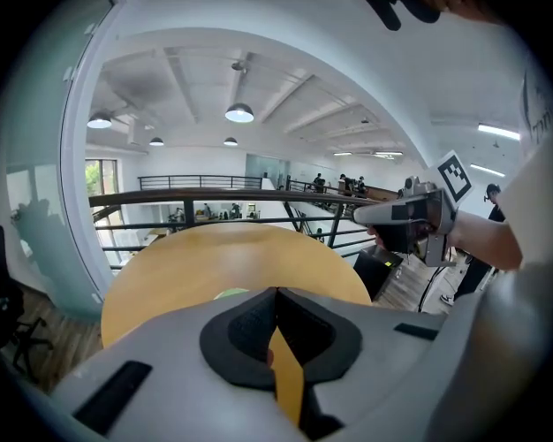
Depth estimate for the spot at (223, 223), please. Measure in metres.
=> Approximately 0.91 meters.
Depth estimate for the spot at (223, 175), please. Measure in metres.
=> Approximately 5.85 meters.
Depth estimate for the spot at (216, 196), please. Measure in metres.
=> Approximately 0.84 meters.
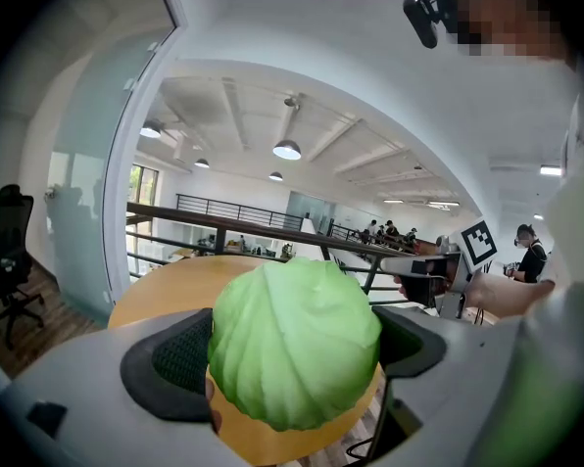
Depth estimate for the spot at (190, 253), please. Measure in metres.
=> Approximately 4.76 meters.
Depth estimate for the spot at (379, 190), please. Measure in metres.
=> Approximately 6.64 meters.
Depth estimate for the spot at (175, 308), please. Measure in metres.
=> Approximately 0.38 meters.
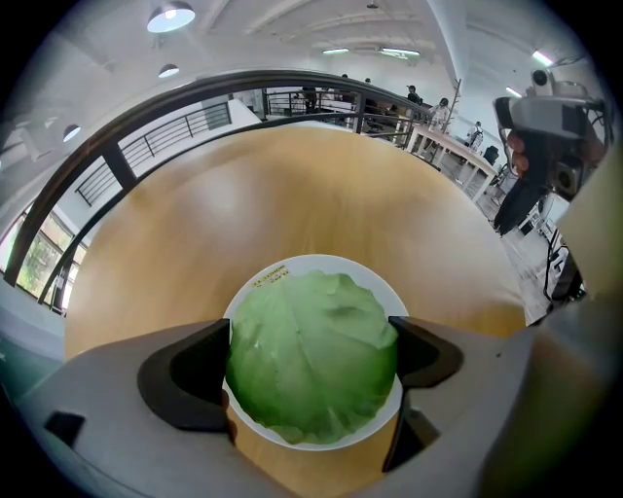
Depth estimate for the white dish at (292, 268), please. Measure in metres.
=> Approximately 0.13 meters.
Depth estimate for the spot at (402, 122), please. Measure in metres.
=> Approximately 1.47 meters.
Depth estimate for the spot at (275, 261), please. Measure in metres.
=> Approximately 0.14 meters.
